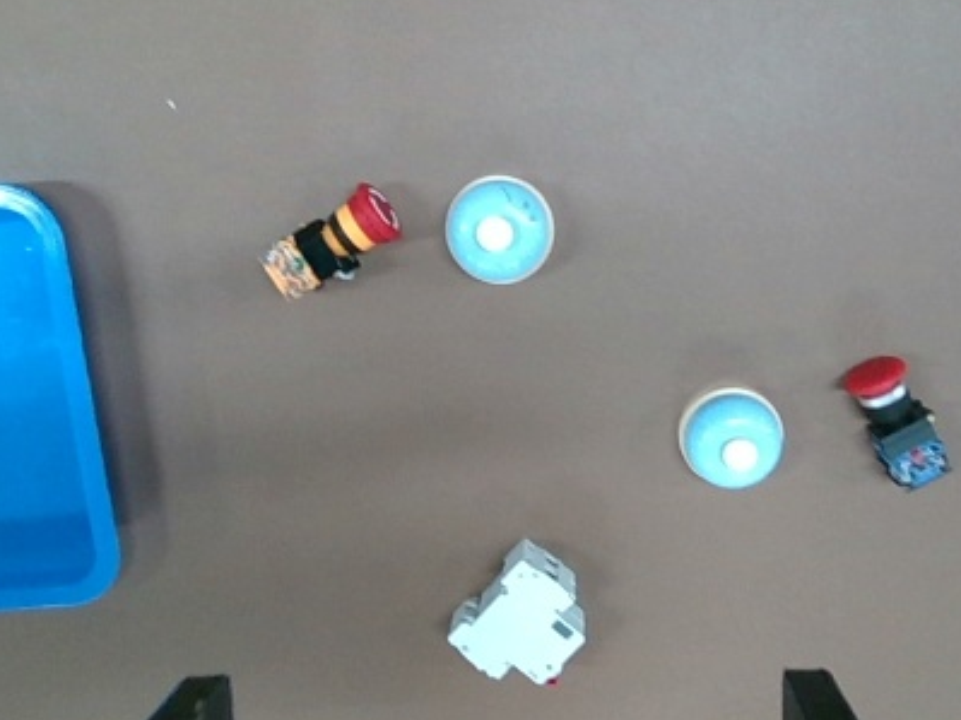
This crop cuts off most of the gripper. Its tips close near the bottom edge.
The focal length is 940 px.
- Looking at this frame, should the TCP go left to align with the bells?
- Yes.
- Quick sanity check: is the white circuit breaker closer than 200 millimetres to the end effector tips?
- No.
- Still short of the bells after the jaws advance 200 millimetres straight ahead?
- Yes.
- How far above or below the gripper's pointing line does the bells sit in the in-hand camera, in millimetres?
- 85 millimetres up.
